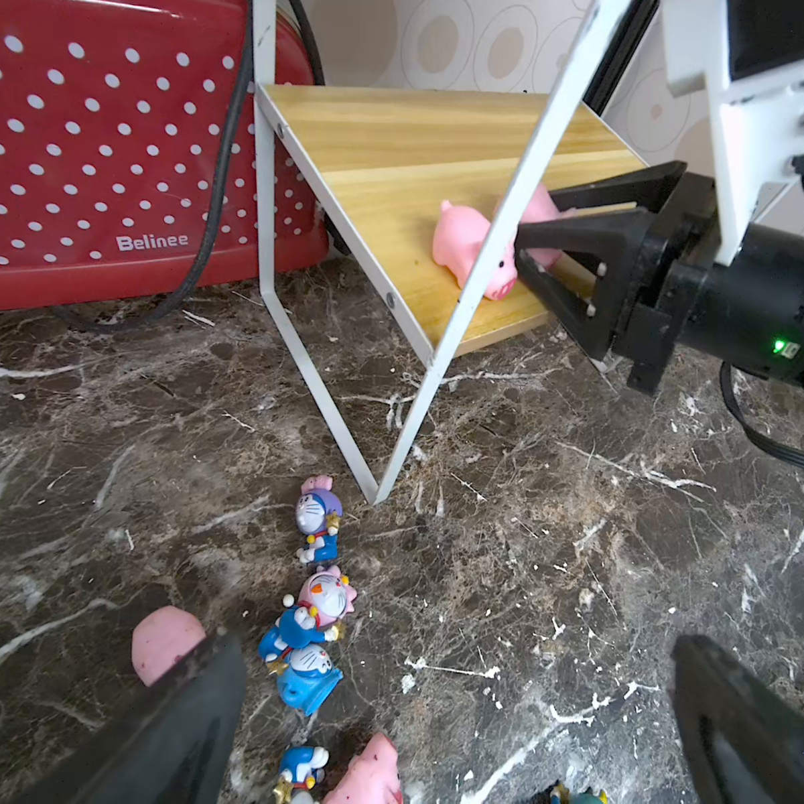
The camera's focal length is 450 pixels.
Sliding a ruler held flat across the picture from its bottom edge upward, which of the blue figurine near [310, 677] or the pink pig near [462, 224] does the ruler reach first?
1: the blue figurine
2: the pink pig
1
If an outpainting tool extended the scene outward past the pink pig, away from the blue figurine, which border would grow, left or right?
1: right
2: left
1
Suppose the wrist-camera picture is spun 180 degrees. Of the pink pig or the blue figurine, which ends up closer to the image's bottom?
1: the pink pig
2: the blue figurine
1
If the arm is centered on the blue figurine and needs to be centered on the pink pig, does it move left or right in the camera view?
1: left
2: right
2
